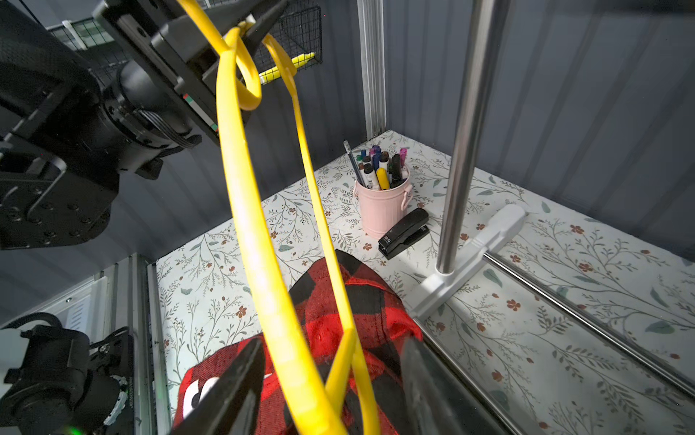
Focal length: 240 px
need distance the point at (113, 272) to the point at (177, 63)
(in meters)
0.594 m
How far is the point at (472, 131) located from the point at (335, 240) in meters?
0.330 m
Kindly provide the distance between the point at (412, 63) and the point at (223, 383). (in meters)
0.684 m
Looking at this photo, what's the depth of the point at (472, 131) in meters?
0.211 m
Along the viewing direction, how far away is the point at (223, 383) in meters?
0.072 m
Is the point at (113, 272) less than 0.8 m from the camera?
yep
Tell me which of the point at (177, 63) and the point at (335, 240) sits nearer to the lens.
the point at (177, 63)
